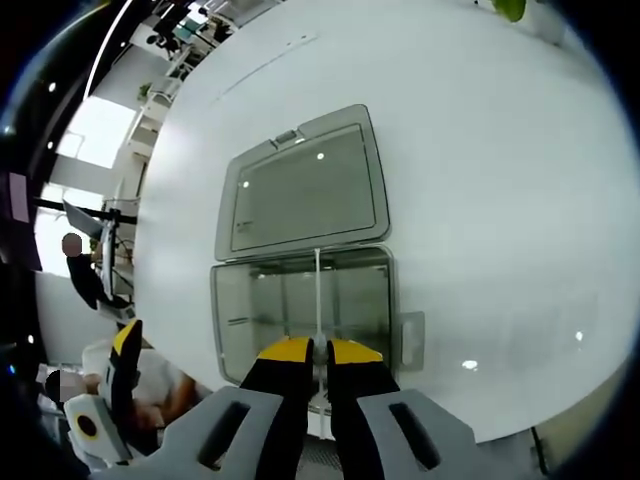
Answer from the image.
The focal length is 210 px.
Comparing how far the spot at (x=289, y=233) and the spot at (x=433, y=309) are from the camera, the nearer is the spot at (x=433, y=309).
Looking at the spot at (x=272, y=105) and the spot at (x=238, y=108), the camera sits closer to the spot at (x=272, y=105).
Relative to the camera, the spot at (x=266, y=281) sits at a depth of 203 mm.
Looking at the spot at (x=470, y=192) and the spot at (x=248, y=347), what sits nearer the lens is the spot at (x=470, y=192).
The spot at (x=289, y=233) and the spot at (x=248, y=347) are 135 mm apart.
